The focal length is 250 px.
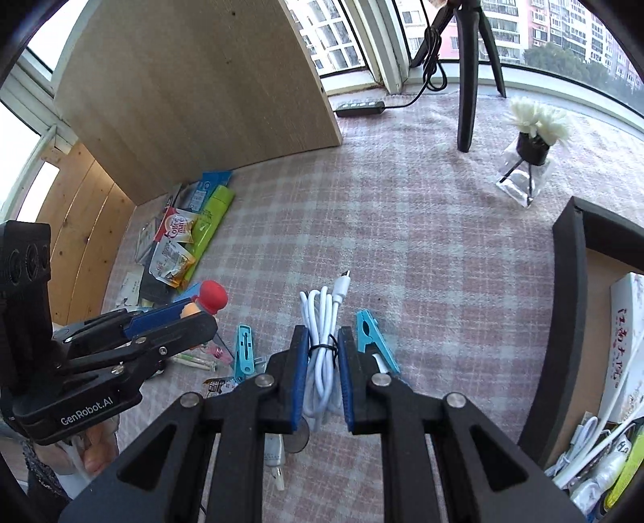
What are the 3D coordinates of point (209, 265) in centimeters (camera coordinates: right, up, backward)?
(-14.1, 0.4, -28.7)

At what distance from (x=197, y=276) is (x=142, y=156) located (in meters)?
0.29

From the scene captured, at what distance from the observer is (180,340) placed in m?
0.12

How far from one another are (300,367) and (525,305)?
6.96 inches

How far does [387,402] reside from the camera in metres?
0.07

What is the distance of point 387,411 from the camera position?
6.6 centimetres

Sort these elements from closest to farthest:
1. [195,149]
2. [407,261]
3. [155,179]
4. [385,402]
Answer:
[385,402], [407,261], [195,149], [155,179]

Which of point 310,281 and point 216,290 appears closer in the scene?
point 216,290

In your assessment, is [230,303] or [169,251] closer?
[230,303]

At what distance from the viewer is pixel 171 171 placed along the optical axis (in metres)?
0.37

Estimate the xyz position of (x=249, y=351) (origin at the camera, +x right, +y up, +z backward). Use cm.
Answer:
(-6.5, -7.3, -20.6)

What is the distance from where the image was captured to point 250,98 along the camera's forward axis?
0.23 metres

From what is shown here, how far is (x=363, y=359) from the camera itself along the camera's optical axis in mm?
92

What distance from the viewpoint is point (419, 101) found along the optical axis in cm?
25.8

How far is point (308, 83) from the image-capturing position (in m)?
0.21

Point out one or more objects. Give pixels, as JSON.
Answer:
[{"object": "black storage box", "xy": [568, 282]}, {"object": "coiled white USB cable", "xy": [322, 318]}]

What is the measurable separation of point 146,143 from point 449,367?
52.1 centimetres

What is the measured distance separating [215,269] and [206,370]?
0.12m
